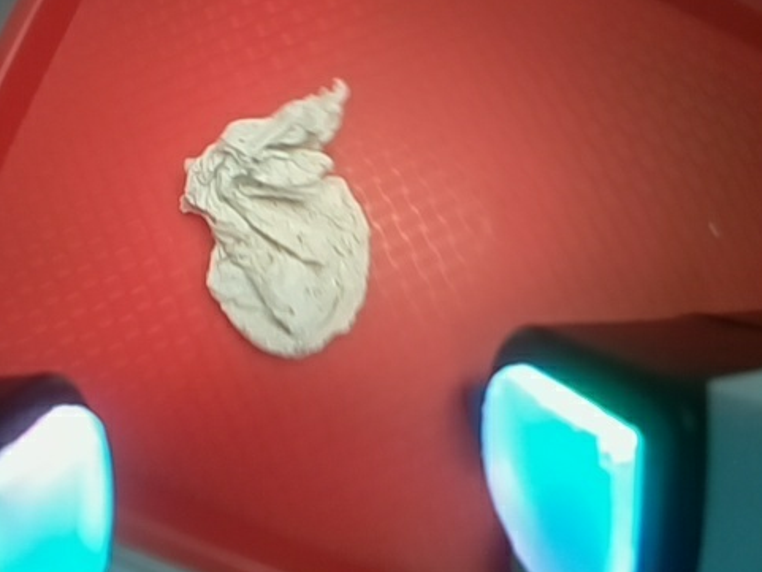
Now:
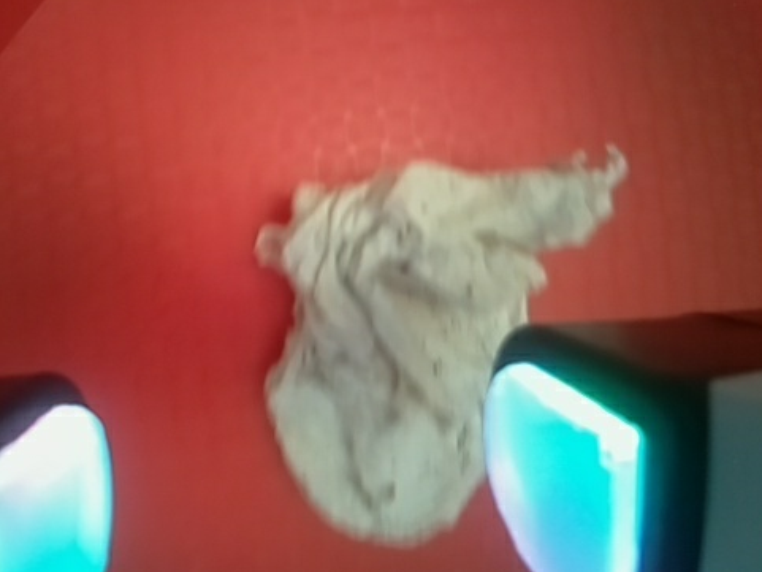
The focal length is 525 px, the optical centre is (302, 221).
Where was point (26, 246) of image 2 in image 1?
[53, 246]
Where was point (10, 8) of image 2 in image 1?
[12, 122]
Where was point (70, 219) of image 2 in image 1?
[73, 223]
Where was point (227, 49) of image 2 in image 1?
[133, 108]
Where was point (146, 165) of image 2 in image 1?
[107, 181]
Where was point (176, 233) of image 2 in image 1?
[133, 213]
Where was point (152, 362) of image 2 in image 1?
[139, 288]
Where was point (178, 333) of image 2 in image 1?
[149, 268]
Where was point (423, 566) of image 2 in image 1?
[339, 367]
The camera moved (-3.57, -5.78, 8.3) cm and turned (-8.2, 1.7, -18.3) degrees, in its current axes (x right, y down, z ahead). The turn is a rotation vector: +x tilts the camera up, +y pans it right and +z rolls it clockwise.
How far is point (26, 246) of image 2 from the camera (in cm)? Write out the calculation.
Same point in image 1: (53, 246)
Lens distortion: small
Corrected for the turn = (53, 246) rotated by (8.2, -1.7, 18.3) degrees = (47, 87)
Parallax in y = 87 - 246 = -159 px
Pixels from centre = 87 - 221 = -134 px
Depth = (focal length * move down - pixels from centre * move ahead) / parallax = (525 * (-5.78) - (-134) * 8.3) / (-159) = (-3034.5 - (-1112.2)) / (-159) = -1922.3 / (-159) = 12.1 cm
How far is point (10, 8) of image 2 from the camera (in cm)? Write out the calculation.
Same point in image 1: (12, 122)
Lens distortion: too large to triangulate
Estimated depth ≈ 11.4 cm
